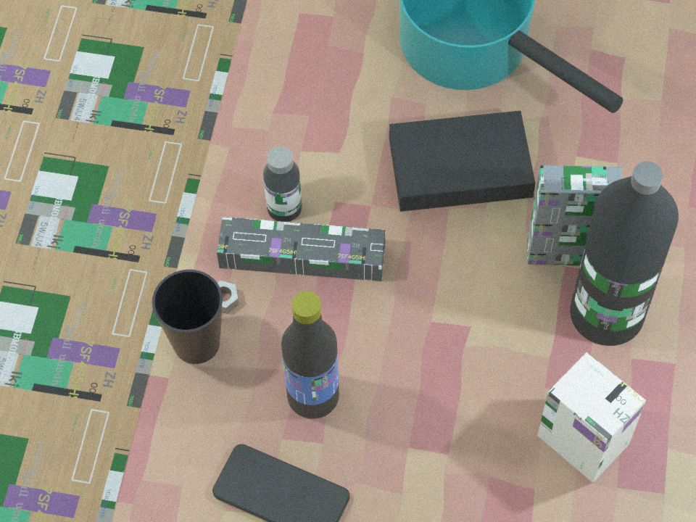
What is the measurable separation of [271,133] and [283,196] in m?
0.144

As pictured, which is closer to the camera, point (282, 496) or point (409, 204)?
point (282, 496)

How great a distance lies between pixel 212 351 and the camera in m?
1.833

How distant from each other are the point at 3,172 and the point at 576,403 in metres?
1.443

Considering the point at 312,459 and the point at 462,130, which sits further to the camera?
the point at 462,130

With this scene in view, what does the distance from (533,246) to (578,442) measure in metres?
0.258

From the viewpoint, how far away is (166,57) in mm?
2918

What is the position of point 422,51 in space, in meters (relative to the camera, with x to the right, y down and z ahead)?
(0.093, -0.262, 1.987)

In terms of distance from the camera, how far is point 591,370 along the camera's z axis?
1698 millimetres

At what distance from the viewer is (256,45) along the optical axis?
2.062 m

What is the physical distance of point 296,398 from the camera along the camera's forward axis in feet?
5.813

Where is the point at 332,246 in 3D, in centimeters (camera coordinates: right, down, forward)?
(-1.8, -1.8, 187.3)

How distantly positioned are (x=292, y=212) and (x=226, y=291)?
127mm

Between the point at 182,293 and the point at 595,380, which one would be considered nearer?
the point at 595,380

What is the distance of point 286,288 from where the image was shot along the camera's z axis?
1.891m

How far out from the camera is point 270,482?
176.6 centimetres

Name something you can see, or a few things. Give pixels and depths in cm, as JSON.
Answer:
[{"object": "box", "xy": [461, 161], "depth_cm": 193.2}, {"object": "phone", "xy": [278, 489], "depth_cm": 176.2}]

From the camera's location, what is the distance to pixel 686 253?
1908 millimetres
